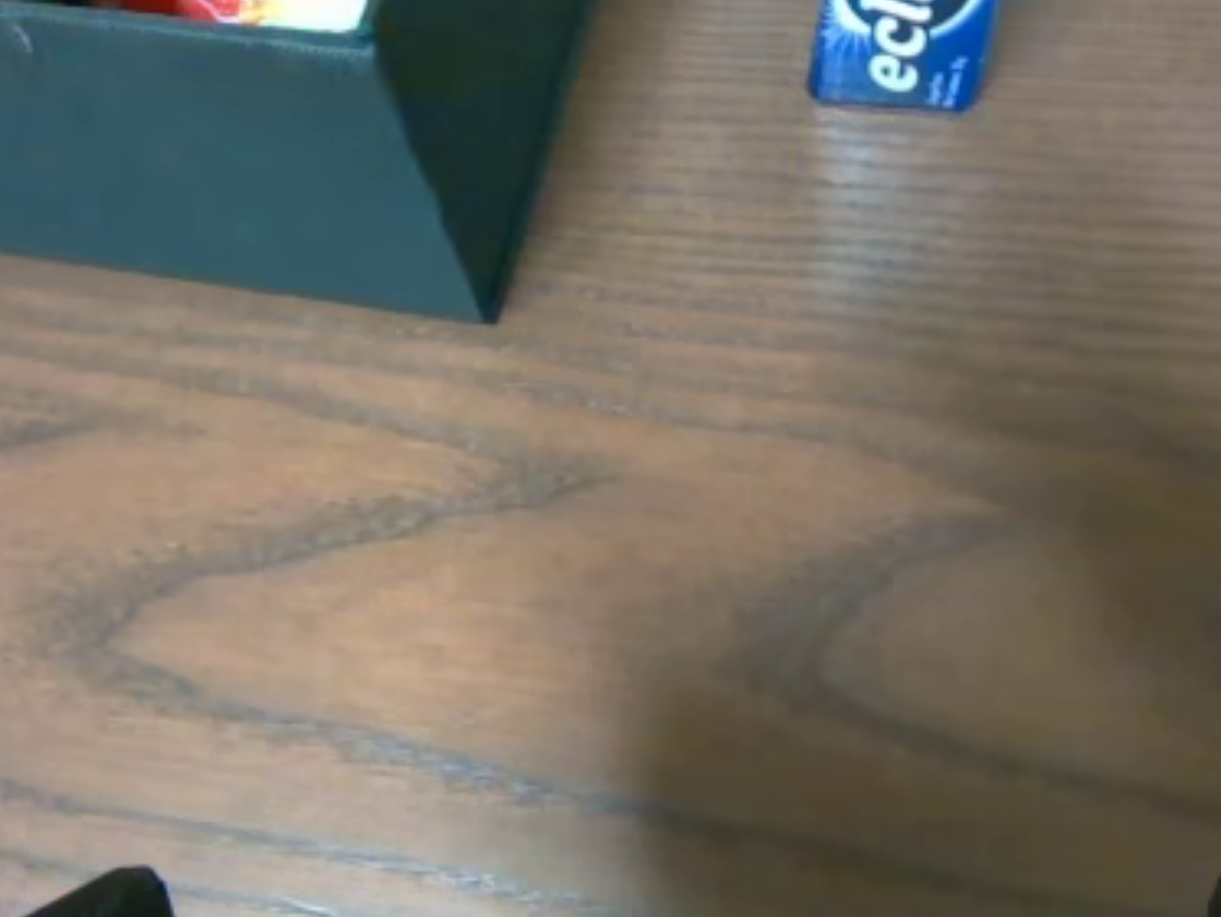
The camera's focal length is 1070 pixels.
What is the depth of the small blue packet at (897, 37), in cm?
22.6
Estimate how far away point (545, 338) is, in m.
0.227
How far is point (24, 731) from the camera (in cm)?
20.5
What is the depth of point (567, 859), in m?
0.191
